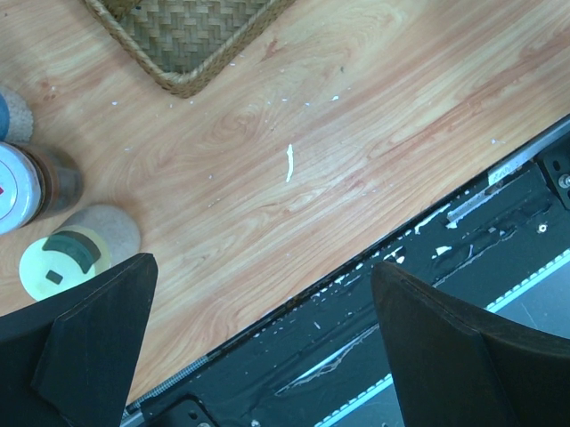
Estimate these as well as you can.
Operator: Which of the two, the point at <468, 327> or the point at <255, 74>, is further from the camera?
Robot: the point at <255, 74>
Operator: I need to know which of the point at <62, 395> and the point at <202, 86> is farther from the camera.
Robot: the point at <202, 86>
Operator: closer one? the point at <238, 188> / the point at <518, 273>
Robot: the point at <238, 188>
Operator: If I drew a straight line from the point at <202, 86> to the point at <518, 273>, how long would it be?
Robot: about 363 mm
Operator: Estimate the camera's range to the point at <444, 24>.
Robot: about 361 mm
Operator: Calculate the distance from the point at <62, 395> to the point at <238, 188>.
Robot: about 276 mm
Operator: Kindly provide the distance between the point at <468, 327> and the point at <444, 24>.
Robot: about 359 mm
